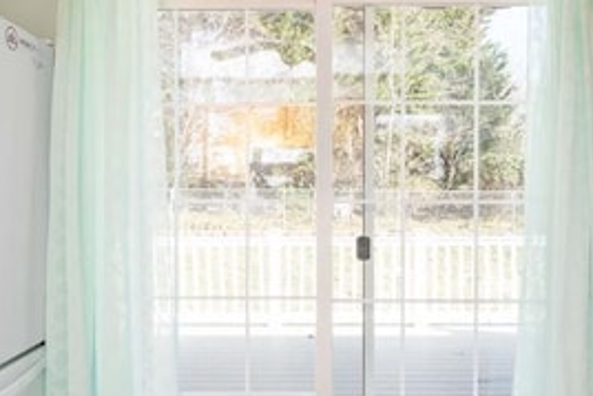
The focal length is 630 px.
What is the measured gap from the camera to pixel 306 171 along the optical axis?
101 inches

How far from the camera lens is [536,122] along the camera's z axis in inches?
92.9

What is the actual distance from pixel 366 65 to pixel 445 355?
3.96 feet

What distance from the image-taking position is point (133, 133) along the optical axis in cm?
237

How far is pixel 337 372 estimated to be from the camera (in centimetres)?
260

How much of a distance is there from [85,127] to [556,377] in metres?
1.97

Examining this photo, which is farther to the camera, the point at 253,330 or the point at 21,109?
the point at 253,330

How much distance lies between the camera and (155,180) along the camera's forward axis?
2.39 metres

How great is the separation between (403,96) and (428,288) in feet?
2.56

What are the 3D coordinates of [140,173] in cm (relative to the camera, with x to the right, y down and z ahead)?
(-58, -9, 237)

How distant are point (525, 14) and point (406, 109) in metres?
0.58

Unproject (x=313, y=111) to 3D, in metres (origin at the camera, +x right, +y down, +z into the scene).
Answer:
(0.07, -0.35, 2.57)

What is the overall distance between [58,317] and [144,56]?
1019 mm

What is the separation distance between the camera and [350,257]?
101 inches

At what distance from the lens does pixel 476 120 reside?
2.52 m

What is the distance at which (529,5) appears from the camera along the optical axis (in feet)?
7.78

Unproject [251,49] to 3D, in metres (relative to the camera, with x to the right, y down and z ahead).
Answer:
(-0.18, -0.60, 2.57)

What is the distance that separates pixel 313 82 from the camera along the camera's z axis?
2.57 meters

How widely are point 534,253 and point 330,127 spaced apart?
0.91 meters
